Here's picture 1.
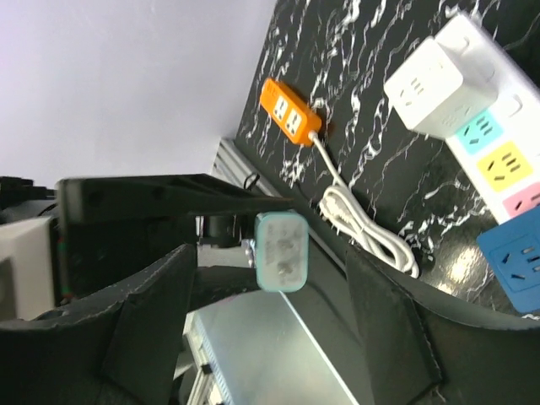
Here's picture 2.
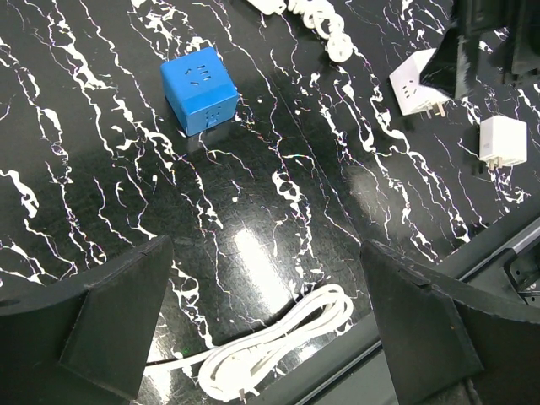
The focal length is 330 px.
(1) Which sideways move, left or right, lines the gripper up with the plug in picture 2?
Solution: Right
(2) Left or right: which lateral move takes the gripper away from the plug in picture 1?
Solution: Left
